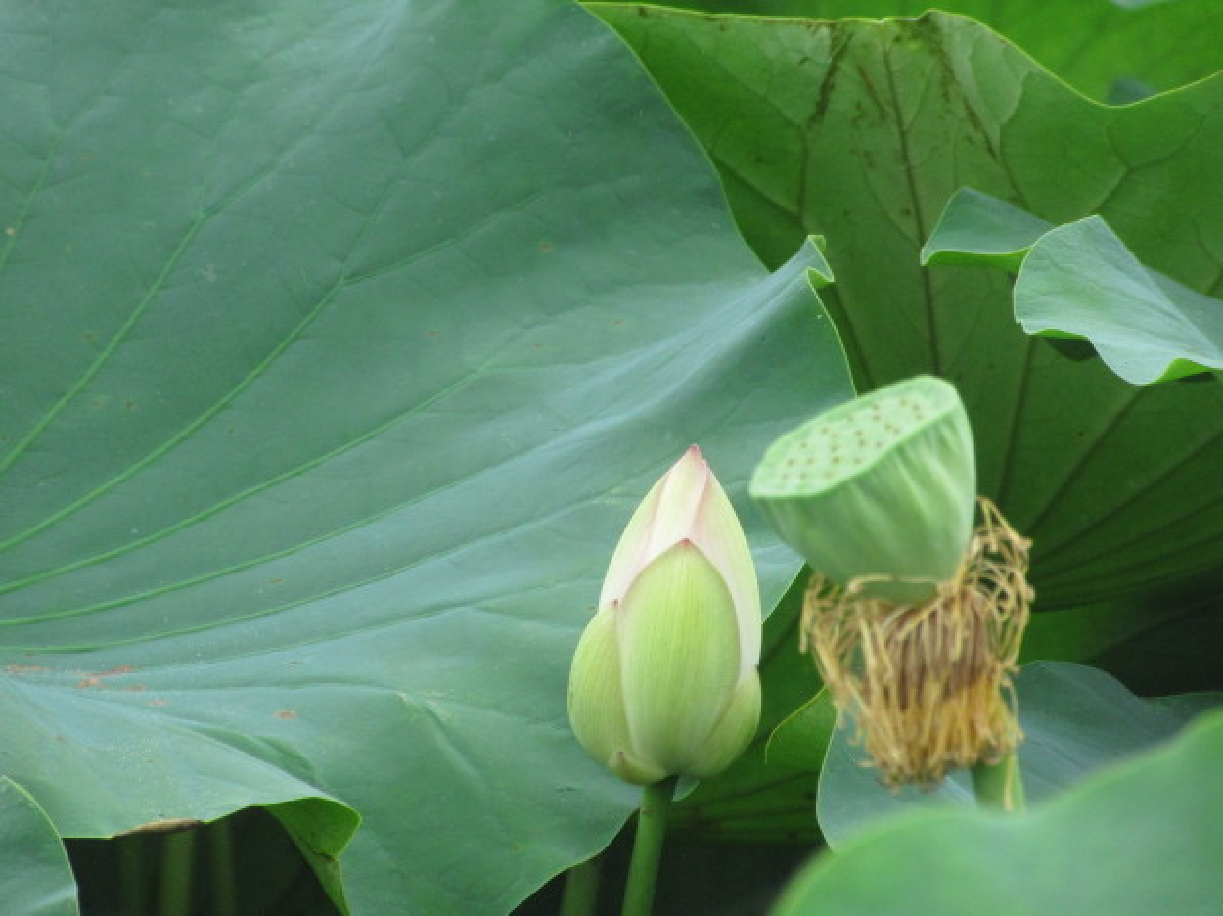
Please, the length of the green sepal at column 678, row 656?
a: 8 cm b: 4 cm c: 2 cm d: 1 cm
a
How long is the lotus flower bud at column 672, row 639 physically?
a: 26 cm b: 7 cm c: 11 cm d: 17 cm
c
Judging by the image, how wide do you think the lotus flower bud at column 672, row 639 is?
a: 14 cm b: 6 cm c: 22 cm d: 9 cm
b
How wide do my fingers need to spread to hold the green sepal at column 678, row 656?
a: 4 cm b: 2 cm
a
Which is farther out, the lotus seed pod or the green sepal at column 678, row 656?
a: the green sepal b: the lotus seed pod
a
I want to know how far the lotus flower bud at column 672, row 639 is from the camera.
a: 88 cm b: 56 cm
a
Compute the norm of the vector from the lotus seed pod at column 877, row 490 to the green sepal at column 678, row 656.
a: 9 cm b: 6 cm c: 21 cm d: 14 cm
c
